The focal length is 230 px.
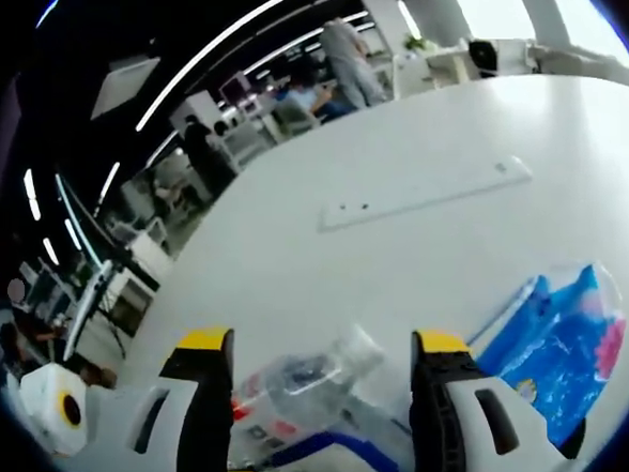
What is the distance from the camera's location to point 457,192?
22.5cm

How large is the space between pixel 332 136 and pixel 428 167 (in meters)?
0.385

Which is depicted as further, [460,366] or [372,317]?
[372,317]

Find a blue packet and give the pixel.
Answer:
(560, 341)

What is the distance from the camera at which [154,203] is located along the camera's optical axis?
368.5cm

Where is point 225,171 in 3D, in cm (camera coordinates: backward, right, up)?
(-319.7, -138.2, 98.4)

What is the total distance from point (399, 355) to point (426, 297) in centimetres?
5.4

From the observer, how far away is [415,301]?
0.169 m

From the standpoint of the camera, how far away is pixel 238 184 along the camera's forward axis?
2.359ft

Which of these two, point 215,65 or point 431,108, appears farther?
point 215,65

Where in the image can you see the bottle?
(296, 384)

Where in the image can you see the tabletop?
(319, 283)

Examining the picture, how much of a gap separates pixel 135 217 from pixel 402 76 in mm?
5310

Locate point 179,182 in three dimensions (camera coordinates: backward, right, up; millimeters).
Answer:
(-3727, -2627, 1021)

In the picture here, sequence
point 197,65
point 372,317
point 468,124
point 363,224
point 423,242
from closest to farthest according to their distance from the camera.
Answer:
point 372,317 → point 423,242 → point 363,224 → point 468,124 → point 197,65

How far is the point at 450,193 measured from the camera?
0.752ft

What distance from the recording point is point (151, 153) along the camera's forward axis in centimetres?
377.0

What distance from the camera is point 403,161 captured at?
1.076ft

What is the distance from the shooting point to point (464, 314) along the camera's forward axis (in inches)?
5.40

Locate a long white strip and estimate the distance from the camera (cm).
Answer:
(426, 192), 25.3 cm

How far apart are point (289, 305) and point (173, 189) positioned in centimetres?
440.6
